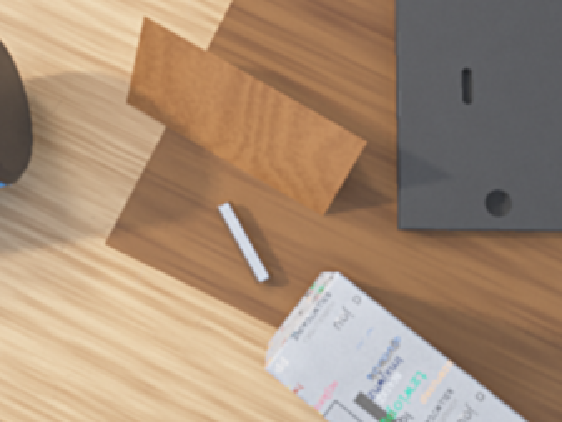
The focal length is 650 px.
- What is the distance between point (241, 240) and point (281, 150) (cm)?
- roughly 4.8 cm
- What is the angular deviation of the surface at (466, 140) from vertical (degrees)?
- roughly 90 deg
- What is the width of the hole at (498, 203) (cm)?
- roughly 1.4 cm
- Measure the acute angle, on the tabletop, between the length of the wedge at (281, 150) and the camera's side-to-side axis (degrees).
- roughly 30 deg
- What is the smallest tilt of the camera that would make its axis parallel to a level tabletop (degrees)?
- roughly 85 deg
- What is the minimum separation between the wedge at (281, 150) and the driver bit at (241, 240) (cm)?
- roughly 1.7 cm
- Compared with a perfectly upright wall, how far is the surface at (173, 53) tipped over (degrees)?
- roughly 38 deg
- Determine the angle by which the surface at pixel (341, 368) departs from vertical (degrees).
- roughly 90 deg
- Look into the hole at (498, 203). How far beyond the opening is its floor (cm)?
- roughly 0.8 cm
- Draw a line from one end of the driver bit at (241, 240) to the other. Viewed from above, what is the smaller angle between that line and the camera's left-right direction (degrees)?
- roughly 61 deg
